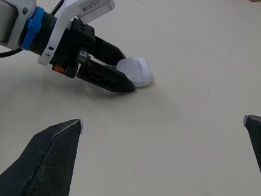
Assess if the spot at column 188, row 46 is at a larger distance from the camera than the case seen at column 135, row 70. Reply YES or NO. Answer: YES
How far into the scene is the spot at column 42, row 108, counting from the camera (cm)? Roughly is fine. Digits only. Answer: 29
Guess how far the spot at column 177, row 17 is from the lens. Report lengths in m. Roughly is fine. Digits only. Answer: 0.48
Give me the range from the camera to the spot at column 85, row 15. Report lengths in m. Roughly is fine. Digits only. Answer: 0.26
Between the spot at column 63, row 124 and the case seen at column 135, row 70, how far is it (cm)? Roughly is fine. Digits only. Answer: 23
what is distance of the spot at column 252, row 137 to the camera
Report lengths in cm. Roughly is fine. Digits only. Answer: 10
